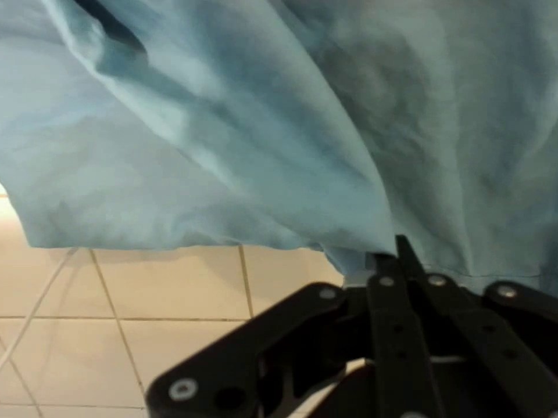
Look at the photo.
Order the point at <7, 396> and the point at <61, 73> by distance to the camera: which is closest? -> The point at <61, 73> sits closer.
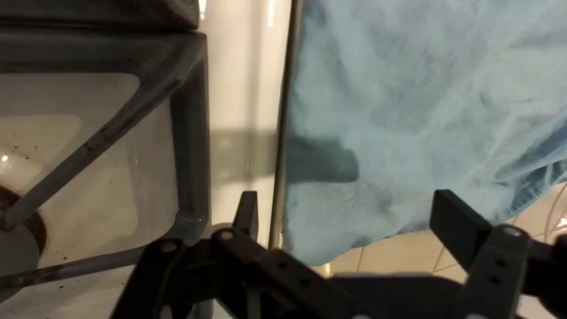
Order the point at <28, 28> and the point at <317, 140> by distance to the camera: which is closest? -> The point at <28, 28> sits closer.
